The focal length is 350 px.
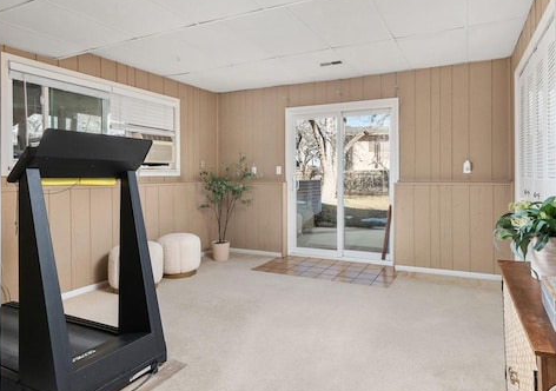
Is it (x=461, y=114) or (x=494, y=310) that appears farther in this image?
(x=461, y=114)

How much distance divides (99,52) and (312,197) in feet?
10.3

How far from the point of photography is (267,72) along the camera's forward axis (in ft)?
14.8

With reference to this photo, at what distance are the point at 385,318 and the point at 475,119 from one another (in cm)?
260

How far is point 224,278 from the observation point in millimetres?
4196

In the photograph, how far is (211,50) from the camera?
3.72 metres

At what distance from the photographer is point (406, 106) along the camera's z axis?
4.29m

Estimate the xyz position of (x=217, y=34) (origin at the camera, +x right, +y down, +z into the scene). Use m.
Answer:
(-0.55, -1.49, 3.30)

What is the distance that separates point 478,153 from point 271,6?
286 cm

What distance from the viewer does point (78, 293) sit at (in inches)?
152

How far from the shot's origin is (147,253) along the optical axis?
2322 millimetres

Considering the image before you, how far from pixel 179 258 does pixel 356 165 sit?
8.42ft

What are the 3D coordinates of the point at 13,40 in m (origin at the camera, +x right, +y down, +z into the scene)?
(-2.31, -1.37, 3.32)

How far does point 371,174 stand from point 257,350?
2.98m

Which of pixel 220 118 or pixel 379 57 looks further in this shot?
pixel 220 118

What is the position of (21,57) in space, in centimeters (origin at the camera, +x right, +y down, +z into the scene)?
(-236, -129, 350)

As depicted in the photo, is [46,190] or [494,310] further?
[46,190]

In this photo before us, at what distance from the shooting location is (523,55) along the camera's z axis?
284 centimetres

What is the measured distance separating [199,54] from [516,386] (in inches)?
153

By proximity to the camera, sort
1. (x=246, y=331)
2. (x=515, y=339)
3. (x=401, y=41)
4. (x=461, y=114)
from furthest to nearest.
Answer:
(x=461, y=114) > (x=401, y=41) > (x=246, y=331) > (x=515, y=339)

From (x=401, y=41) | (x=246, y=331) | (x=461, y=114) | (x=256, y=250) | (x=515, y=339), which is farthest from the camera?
(x=256, y=250)

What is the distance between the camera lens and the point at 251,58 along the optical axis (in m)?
3.96

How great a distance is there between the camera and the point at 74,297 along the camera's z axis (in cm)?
378
